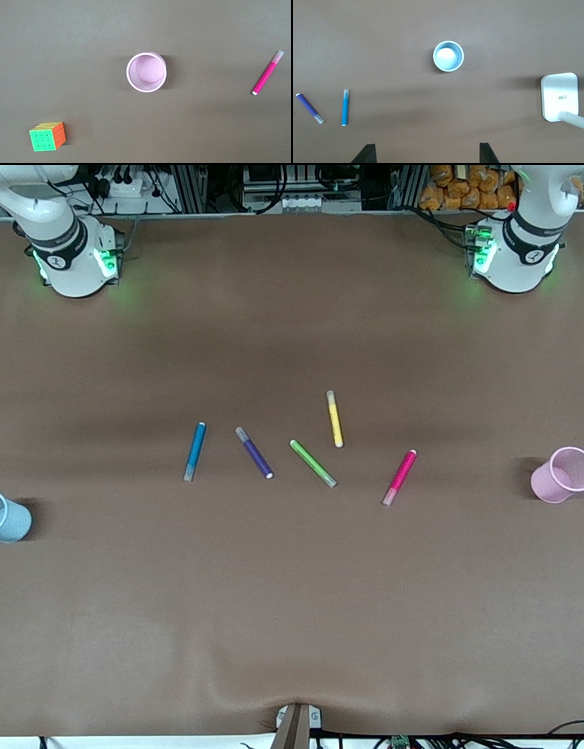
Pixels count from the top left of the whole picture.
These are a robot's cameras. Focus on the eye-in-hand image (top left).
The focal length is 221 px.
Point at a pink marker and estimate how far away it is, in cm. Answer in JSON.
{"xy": [266, 73], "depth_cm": 59.3}
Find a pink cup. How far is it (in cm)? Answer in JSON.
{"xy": [129, 72], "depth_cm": 49.6}
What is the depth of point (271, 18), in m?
0.566
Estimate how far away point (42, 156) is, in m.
0.644
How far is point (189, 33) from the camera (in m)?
0.571
